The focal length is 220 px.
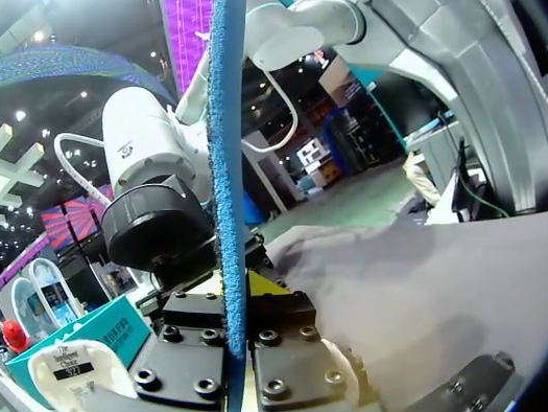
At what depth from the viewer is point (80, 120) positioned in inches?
144.78

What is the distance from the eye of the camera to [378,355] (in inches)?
6.17

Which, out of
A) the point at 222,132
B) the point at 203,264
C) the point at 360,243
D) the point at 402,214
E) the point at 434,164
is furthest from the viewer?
the point at 402,214

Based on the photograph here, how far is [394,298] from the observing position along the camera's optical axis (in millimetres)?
217

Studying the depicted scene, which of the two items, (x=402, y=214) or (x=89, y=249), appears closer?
(x=402, y=214)

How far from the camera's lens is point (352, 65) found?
0.480 m

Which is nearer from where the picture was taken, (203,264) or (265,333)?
(265,333)

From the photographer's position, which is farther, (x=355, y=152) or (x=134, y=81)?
(x=355, y=152)

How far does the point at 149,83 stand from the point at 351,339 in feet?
18.416

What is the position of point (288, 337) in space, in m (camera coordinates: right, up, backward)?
(0.006, -0.047, -0.070)

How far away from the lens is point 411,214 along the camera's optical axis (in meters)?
1.843

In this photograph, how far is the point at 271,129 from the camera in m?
6.810

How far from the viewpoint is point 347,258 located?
0.390 m

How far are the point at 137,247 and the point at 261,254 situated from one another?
9.3 cm

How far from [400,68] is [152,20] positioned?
17.145 feet

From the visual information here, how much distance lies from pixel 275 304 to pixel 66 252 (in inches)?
339.95

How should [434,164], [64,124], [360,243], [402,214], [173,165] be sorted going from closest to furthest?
[173,165]
[360,243]
[434,164]
[402,214]
[64,124]

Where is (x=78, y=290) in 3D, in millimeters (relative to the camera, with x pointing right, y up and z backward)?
(-6512, -3093, -4930)

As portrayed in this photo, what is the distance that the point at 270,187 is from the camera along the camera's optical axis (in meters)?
6.578

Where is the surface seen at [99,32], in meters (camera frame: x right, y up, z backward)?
(-3.499, 3.567, -2.370)

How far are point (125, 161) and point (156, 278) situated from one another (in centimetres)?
11.5

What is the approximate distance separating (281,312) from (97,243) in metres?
8.385

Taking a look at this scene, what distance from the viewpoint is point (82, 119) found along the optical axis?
145.69 inches
